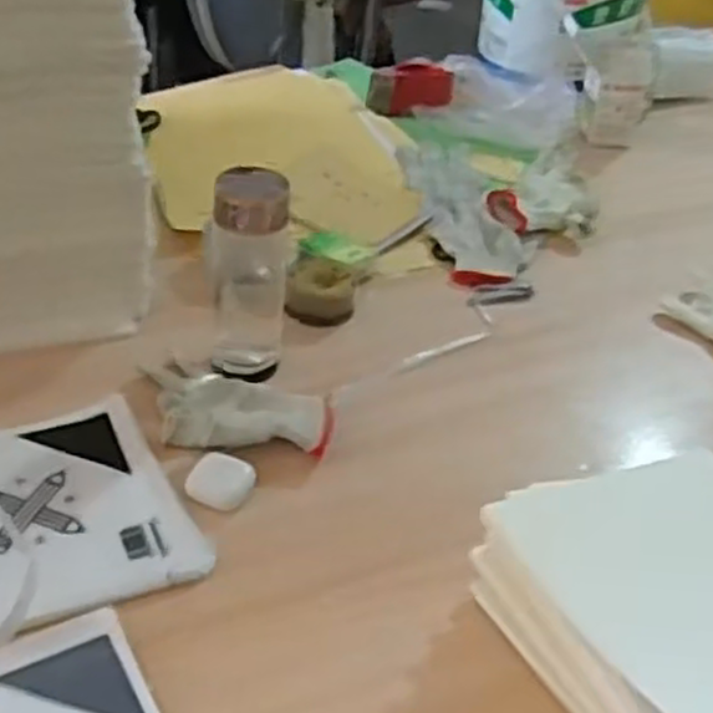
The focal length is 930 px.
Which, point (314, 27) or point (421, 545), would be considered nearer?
point (421, 545)

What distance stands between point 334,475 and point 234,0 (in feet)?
3.02

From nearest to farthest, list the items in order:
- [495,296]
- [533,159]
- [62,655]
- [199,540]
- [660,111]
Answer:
[62,655], [199,540], [495,296], [533,159], [660,111]

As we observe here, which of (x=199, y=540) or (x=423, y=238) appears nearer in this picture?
(x=199, y=540)

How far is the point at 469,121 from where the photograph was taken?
48.58 inches

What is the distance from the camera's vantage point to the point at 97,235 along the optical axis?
81.9cm

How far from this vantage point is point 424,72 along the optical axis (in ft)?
4.21

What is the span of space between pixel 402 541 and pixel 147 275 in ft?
1.19

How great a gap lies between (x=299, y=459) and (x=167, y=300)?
0.27 m

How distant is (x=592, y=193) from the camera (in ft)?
3.72

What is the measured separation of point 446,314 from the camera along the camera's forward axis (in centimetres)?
96.5

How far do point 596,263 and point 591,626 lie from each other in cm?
56.1

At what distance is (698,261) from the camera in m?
1.07

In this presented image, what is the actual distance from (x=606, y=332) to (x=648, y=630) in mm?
431

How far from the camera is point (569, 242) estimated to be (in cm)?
107.9

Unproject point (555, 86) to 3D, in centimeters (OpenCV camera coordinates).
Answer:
(25.8, -35.4, 127.8)

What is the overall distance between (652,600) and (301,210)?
702 millimetres

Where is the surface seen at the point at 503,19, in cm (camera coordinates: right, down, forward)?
(19.5, -45.6, 131.4)

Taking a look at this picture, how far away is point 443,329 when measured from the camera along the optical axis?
945mm

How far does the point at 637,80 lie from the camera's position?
1.21 meters

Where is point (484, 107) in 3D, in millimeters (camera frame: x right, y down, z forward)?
(163, -322, 1250)

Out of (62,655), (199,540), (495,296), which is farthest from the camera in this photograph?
(495,296)
